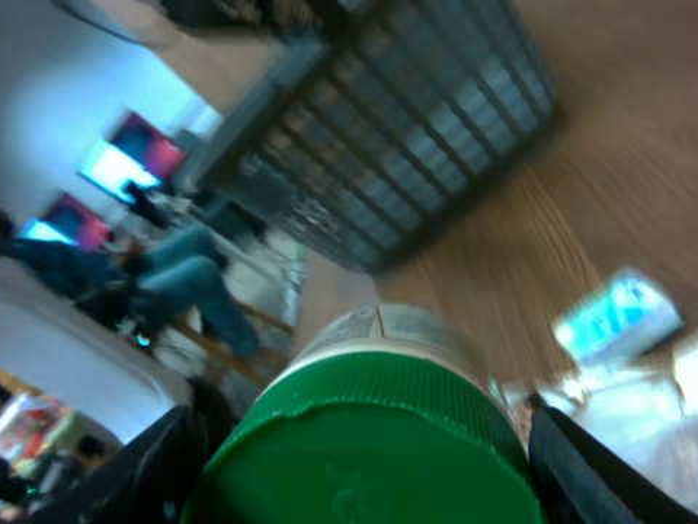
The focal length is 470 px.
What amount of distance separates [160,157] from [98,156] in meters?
0.417

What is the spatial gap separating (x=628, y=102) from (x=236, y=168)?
1.434 feet

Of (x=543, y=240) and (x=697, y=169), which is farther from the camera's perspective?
(x=543, y=240)

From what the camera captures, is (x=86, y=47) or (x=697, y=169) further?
(x=86, y=47)

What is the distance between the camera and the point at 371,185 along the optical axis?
55.5cm

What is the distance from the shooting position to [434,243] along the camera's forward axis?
0.608 metres

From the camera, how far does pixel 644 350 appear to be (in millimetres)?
312

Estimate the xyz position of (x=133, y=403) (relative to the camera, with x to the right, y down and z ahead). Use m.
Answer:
(-0.190, 0.125, 0.429)

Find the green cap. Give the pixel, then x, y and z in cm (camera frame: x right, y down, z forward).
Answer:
(371, 443), at (0.4, 2.9, 7.6)

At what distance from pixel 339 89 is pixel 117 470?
459 mm

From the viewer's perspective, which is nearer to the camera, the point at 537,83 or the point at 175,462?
the point at 175,462

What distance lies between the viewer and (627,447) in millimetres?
271

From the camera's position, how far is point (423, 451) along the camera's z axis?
7.5 centimetres

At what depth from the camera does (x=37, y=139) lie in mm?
3527

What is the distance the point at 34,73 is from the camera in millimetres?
3435

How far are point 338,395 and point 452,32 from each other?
0.463 metres

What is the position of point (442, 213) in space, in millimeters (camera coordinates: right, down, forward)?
(120, -62, 595)

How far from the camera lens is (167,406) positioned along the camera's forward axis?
0.432 m
